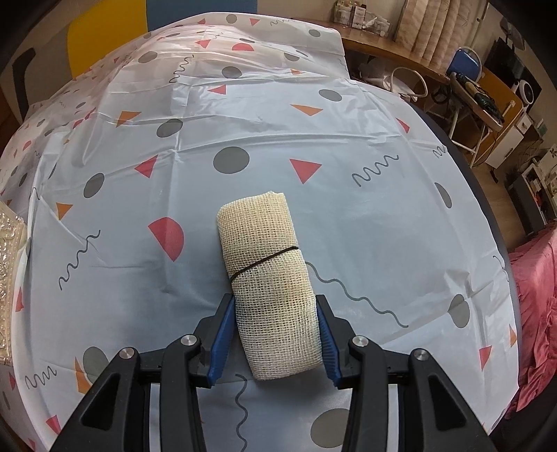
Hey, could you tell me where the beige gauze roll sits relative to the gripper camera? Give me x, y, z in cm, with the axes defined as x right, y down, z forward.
(-0.2, 1.9, 11.0)

